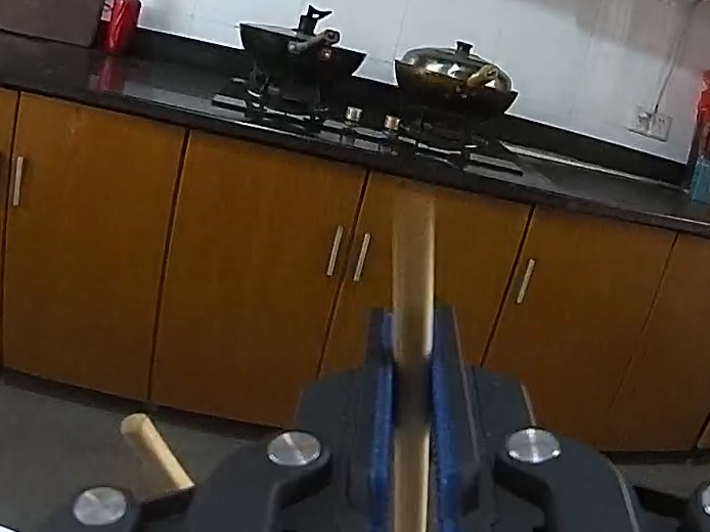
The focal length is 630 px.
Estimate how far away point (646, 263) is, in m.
1.471
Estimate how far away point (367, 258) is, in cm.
133.6
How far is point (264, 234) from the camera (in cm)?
128.2
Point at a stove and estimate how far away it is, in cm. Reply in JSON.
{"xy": [399, 130], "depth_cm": 146.6}
